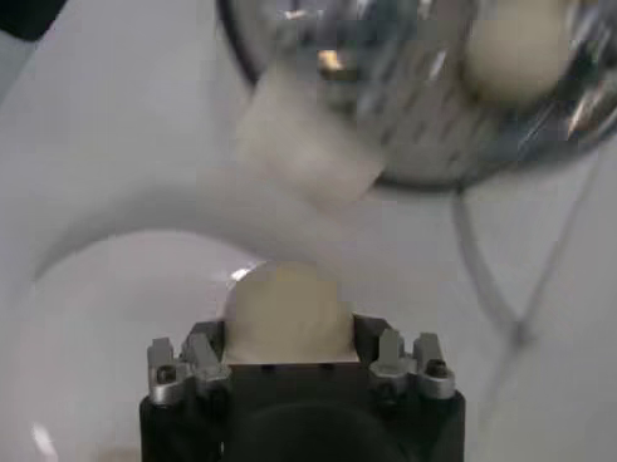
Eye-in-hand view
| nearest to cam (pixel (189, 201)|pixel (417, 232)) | Pixel (189, 201). |
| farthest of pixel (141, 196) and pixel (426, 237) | Pixel (426, 237). |
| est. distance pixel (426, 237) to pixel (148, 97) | 34 cm. |
